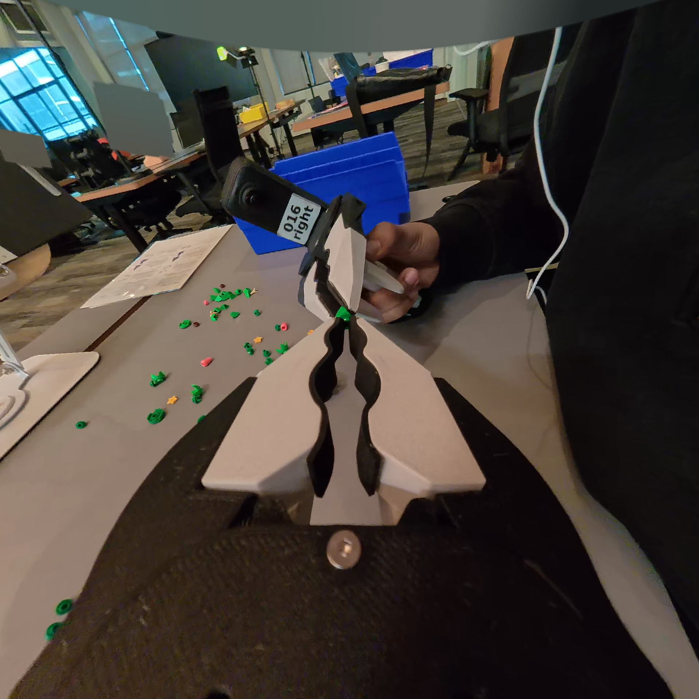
Which is closer to where the photo was taken from, the surface at (642, 111) or the surface at (407, 135)?
the surface at (642, 111)
Which is closer to where the photo was taken from, the surface at (143, 195) or the surface at (668, 288)?
the surface at (668, 288)
Which is closer to where the photo was taken from, the surface at (344, 382) or the surface at (628, 565)?
the surface at (628, 565)
Distance from the surface at (344, 382) to the surface at (668, 288) in cm? A rough figure will do.
22 cm
Estimate the distance from the camera to the surface at (683, 327). Use cm. A rough figure will do.
14 cm
